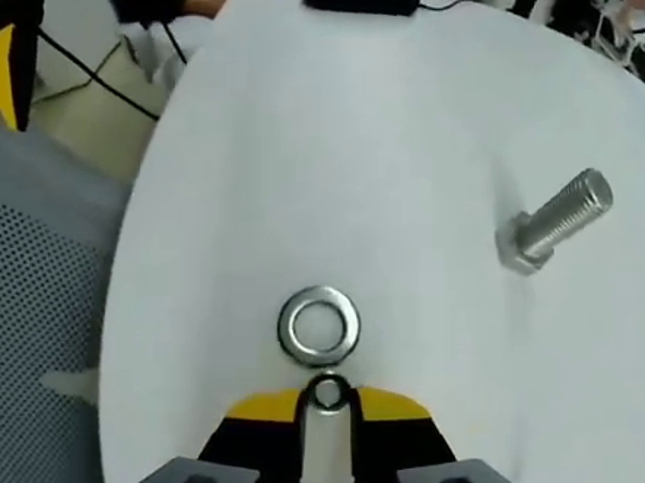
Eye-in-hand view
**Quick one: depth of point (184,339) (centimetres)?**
13.1 centimetres

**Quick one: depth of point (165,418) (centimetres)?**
11.7 centimetres

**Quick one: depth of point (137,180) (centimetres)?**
16.7 centimetres

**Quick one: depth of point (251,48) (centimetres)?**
21.1 centimetres

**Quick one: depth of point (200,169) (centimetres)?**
16.6 centimetres

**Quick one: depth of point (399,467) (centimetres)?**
6.0 centimetres

